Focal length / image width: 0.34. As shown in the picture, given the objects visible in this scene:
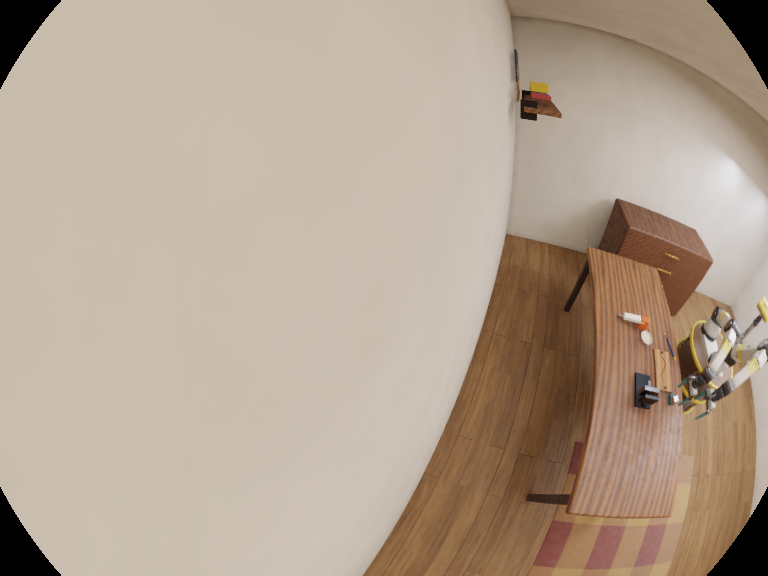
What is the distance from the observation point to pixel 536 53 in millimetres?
1439

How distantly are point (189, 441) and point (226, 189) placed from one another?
0.356 feet

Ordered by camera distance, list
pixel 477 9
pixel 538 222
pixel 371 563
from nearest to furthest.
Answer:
pixel 477 9, pixel 371 563, pixel 538 222

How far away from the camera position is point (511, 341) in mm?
2170

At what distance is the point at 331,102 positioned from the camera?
110mm

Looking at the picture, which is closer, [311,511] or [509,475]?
[311,511]

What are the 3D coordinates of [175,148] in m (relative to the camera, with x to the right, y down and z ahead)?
(-0.067, -0.045, 0.056)

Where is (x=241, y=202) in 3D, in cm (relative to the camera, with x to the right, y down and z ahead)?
(-5.5, -3.3, 8.7)

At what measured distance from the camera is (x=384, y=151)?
0.167 meters

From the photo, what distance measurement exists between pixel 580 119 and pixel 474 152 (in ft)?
8.578

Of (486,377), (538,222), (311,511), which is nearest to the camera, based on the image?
(311,511)

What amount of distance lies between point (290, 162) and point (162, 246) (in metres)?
0.066

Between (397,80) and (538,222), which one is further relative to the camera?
(538,222)

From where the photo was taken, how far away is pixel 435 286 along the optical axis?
37.2 cm

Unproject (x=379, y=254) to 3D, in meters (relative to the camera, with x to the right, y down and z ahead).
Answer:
(-0.003, -0.026, 0.199)

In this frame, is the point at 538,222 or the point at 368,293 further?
the point at 538,222

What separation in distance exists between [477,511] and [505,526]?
25.9cm

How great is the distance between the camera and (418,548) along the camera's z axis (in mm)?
1157

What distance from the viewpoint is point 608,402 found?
3.121 feet

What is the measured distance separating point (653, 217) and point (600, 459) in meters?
2.511

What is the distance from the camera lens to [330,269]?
15.0cm

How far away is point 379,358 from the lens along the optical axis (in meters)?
0.249

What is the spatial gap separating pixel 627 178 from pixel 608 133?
21.90 inches
